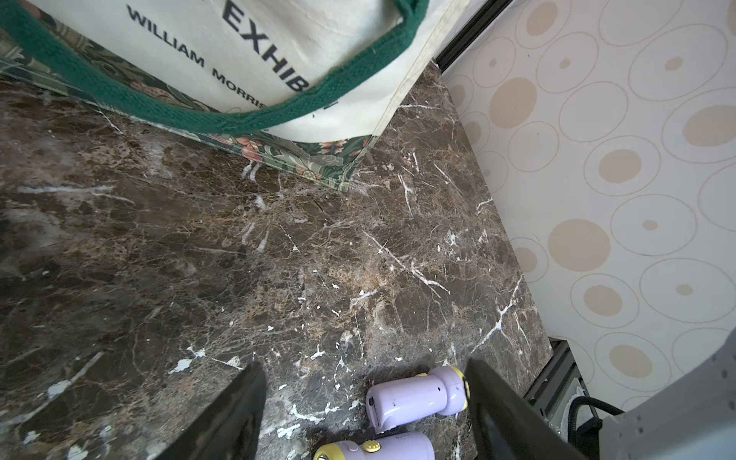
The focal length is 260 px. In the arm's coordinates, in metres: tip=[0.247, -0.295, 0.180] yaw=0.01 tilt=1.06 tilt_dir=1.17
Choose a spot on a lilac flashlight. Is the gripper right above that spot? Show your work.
Lilac flashlight: at (400, 401)
Where the gripper would land: (248, 371)
Offset right in the image ≈ 0.138 m
Offset up in the image ≈ -0.025 m
Image right, in the arm's axes = (cos(yaw), sin(yaw)) = (cos(0.01), sin(0.01)) = (1.000, 0.010)
Image up, in the arm's axes = (-sin(yaw), cos(yaw)) = (-0.010, 1.000)
Move = offset right * image right + offset up * image up = 0.138 * (1.000, 0.010) + (-0.025) * (-0.010, 1.000) = (0.138, -0.024) m
Target = tip + move = (0.247, -0.295) + (0.138, -0.024) = (0.385, -0.319) m
Distance to move = sqrt(0.138^2 + (-0.024)^2) = 0.140 m
Lined up (within 0.02 m)? 0.140 >= 0.02, so no
